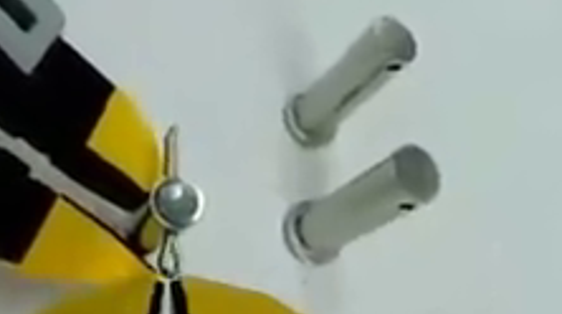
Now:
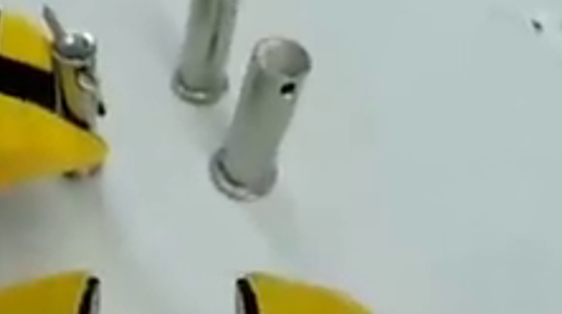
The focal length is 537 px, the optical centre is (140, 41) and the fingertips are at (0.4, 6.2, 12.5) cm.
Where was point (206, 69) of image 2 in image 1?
[326, 117]
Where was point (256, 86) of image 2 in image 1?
[379, 189]
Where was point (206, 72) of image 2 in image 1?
[325, 119]
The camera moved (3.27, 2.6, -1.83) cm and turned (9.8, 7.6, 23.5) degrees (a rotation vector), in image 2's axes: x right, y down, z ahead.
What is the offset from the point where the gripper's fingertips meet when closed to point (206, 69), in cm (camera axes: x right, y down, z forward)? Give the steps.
Same point in image 1: (326, 117)
Lens distortion: too large to triangulate
Depth ≈ 22.3 cm
Right of the camera = (x - centre x) · depth / focal length = (206 - 140) · 22.3 / 537 = 2.7 cm
Down from the camera = (y - centre y) · depth / focal length = (69 - 41) · 22.3 / 537 = 1.2 cm
From the fingertips = (right, down, depth) - fingertips = (2.7, 1.2, 22.3) - (0.4, 6.2, 12.5) = (2.3, -5.0, 9.8) cm
If I closed now, would that point be between the fingertips? no
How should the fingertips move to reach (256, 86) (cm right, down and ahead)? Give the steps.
Same point in image 1: (379, 189)
Lens distortion: too large to triangulate
Depth ≈ 16.7 cm
Right of the camera = (x - centre x) · depth / focal length = (256 - 140) · 16.7 / 537 = 3.6 cm
Down from the camera = (y - centre y) · depth / focal length = (86 - 41) · 16.7 / 537 = 1.4 cm
From the fingertips = (right, down, depth) - fingertips = (3.6, 1.4, 16.7) - (0.4, 6.2, 12.5) = (3.2, -4.8, 4.2) cm
If I closed now, would that point be between the fingertips? no
